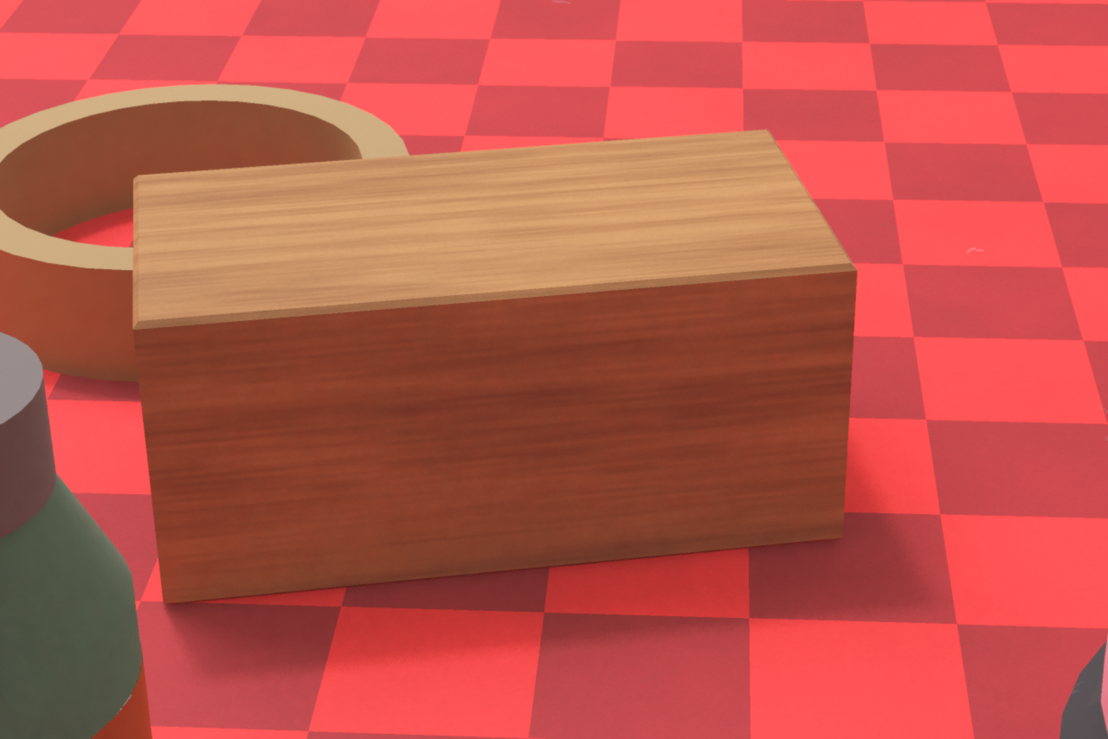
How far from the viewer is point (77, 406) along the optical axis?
0.44 meters

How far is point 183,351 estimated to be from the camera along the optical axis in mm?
356

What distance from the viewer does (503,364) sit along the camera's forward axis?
0.36 meters

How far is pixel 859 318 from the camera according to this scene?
46.5 cm

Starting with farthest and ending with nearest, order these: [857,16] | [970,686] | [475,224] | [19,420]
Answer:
[857,16], [475,224], [970,686], [19,420]

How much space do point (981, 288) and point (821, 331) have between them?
114 mm

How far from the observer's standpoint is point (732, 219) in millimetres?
383

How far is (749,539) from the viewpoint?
38.9 cm

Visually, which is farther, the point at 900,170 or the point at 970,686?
the point at 900,170

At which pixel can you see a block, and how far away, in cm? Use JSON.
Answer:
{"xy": [487, 363], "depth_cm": 36.5}

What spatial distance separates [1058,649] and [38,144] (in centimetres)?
24.8

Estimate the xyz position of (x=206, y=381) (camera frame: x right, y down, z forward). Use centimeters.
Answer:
(-5.4, 0.2, 35.9)

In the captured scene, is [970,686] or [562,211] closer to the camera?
[970,686]

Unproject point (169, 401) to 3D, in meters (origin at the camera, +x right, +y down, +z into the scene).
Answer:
(-0.060, 0.005, 0.359)

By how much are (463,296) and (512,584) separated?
53 millimetres

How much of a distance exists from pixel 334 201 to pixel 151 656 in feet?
0.27

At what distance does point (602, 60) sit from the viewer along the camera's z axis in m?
0.59

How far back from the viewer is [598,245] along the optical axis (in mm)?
375
